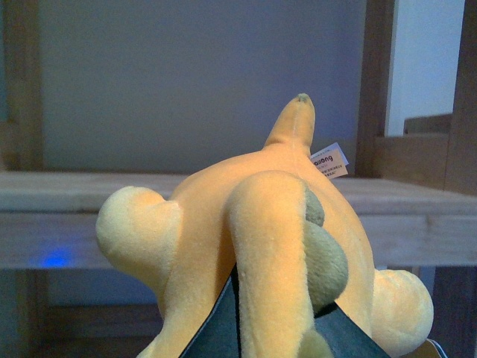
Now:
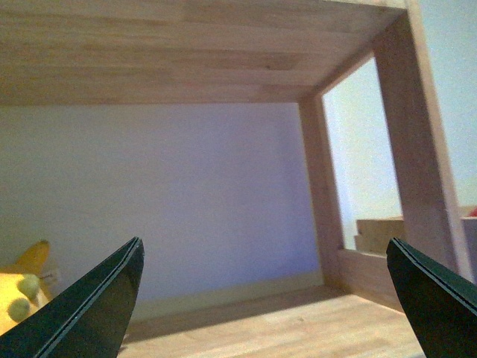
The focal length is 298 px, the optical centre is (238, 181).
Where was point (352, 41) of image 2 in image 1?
out of view
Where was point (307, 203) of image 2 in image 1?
[355, 91]
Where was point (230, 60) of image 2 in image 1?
out of view
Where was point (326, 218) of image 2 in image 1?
[372, 105]
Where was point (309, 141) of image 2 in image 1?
[372, 20]
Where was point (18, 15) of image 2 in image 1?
out of view
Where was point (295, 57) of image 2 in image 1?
out of view
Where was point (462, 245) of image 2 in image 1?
out of view
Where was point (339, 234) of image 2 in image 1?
[382, 121]
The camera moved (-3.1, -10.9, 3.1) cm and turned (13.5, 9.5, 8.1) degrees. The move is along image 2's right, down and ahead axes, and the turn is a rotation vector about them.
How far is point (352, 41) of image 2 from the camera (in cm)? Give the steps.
Same point in image 1: out of view, so can't triangulate
Depth by eye ≈ 41.6 cm
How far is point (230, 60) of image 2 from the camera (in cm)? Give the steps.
Same point in image 1: out of view, so can't triangulate
Depth by eye ≈ 42.9 cm
